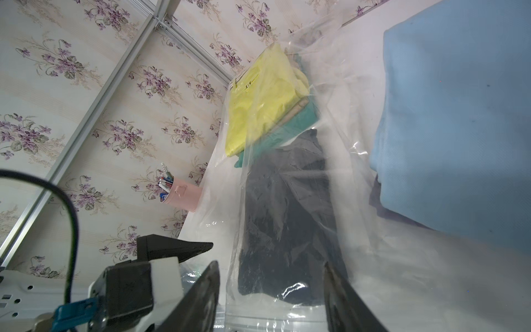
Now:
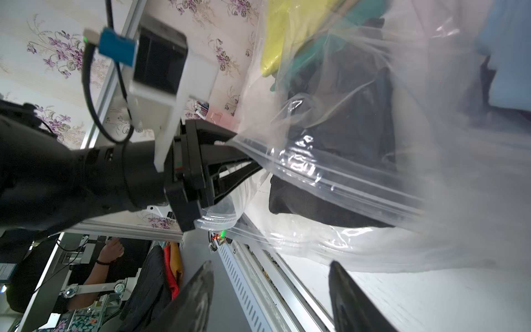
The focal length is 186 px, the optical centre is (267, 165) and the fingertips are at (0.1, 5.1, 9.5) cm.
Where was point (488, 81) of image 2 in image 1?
[379, 191]
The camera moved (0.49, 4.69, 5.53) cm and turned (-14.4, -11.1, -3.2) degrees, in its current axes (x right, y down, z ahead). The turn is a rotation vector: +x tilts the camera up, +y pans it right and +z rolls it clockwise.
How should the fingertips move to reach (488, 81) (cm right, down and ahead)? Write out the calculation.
Match in image 1: (379, 191)
Lens distortion: small, but non-square pixels can throw off triangulation
Depth by eye ~ 16.8 cm
Right of the camera ~ 20.0 cm
Down from the camera ~ -7.0 cm
From the fingertips = (right, down, depth) - fingertips = (20.0, -7.0, 16.8) - (0.1, 5.1, 9.5) = (19.9, -12.1, 7.3) cm
Between the fingers? no
